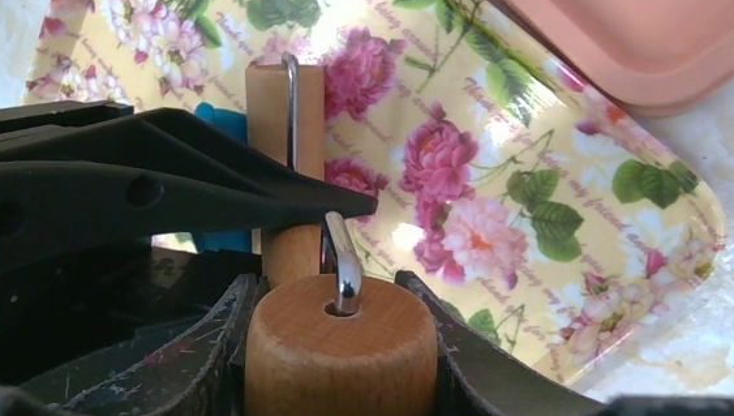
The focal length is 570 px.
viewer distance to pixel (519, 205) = 210 millimeters
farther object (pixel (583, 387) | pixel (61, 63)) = Pixel (61, 63)
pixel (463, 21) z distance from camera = 205 millimeters
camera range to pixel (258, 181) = 178 millimeters
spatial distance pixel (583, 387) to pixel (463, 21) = 145 millimeters
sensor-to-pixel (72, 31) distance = 295 millimeters
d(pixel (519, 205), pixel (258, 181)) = 96 millimeters
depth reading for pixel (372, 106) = 228 millimeters
